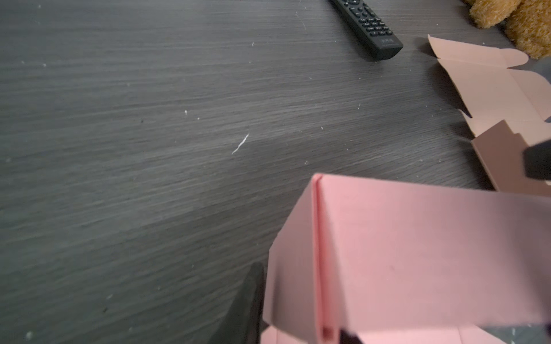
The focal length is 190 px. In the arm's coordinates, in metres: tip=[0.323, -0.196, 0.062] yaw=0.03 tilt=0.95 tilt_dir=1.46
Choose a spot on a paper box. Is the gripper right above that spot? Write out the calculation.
Paper box: pixel (402, 263)
Going straight down, the gripper lands at: (271, 273)
Error right in the picture ≈ 0.025 m
Error up in the picture ≈ 0.003 m
Picture right, in the arm's axes = (cos(yaw), sin(yaw)) = (cos(0.03), sin(0.03)) = (1.000, 0.030)
Picture up, in the arm's axes = (-sin(yaw), cos(yaw)) = (-0.030, 1.000)
Move = error right * picture right + error up * picture up = 0.025 * (1.000, 0.030) + 0.003 * (-0.030, 1.000) = (0.025, 0.004) m
New position = tip + move = (0.323, -0.196) + (0.025, 0.004) = (0.348, -0.192) m
Distance to move = sqrt(0.025^2 + 0.004^2) = 0.025 m
Lined up (within 0.02 m)? 0.025 >= 0.02, so no
